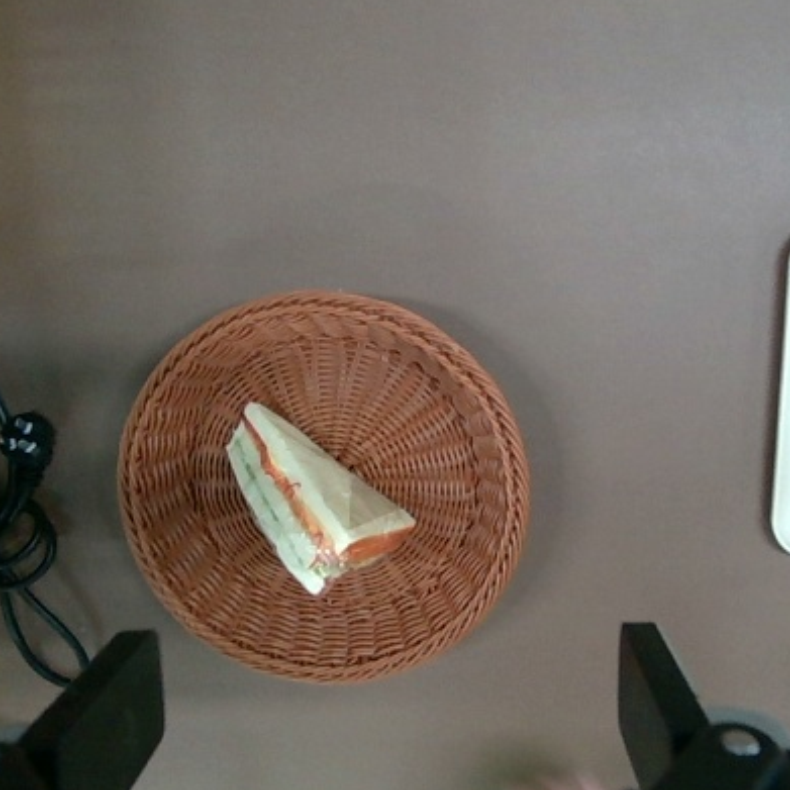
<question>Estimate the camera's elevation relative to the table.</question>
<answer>23.2 inches</answer>
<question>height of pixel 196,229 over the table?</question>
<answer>0.0 inches</answer>
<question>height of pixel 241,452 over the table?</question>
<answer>1.3 inches</answer>
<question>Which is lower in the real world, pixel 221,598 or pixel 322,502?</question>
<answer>Pixel 221,598</answer>
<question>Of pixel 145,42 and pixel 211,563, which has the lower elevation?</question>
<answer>Pixel 145,42</answer>
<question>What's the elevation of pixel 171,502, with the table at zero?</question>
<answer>1.2 inches</answer>
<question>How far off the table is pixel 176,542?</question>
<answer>1.4 inches</answer>
